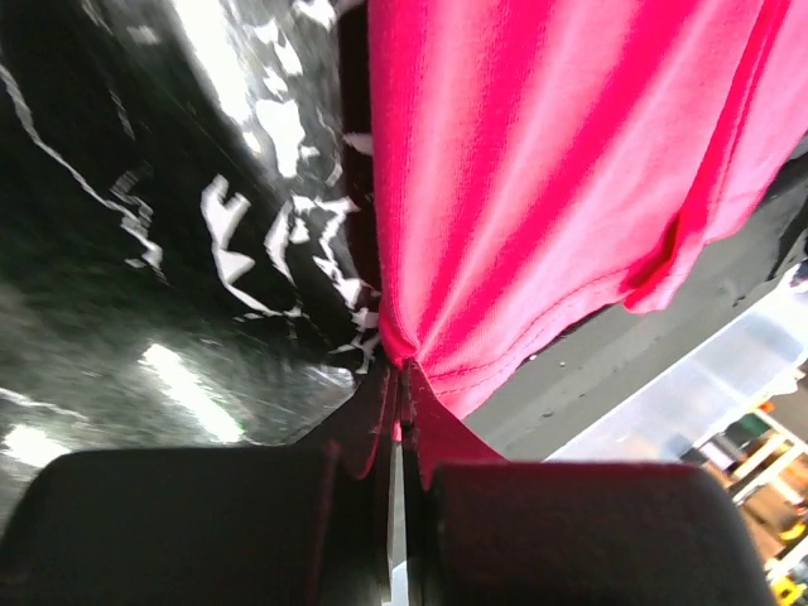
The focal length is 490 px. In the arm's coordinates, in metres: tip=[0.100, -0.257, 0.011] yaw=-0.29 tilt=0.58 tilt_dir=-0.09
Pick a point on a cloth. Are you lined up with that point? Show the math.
Cloth: at (568, 145)
Spot straight below the gripper: (392, 362)
Error right in the picture: about 0.053 m
Error up in the picture: about 0.060 m
Picture right, in the arm's axes = (cos(yaw), sin(yaw)) = (cos(-0.29), sin(-0.29)) = (0.958, -0.286)
Picture up, in the arm's axes = (-sin(yaw), cos(yaw)) = (0.286, 0.958)
Move = error right * picture right + error up * picture up = 0.053 * (0.958, -0.286) + 0.060 * (0.286, 0.958) = (0.068, 0.042) m
Goal = tip + move = (0.100, -0.257) + (0.068, 0.042) = (0.168, -0.215) m
Distance to move = sqrt(0.068^2 + 0.042^2) = 0.080 m
Lined up (within 0.02 m)? 0.080 >= 0.02, so no
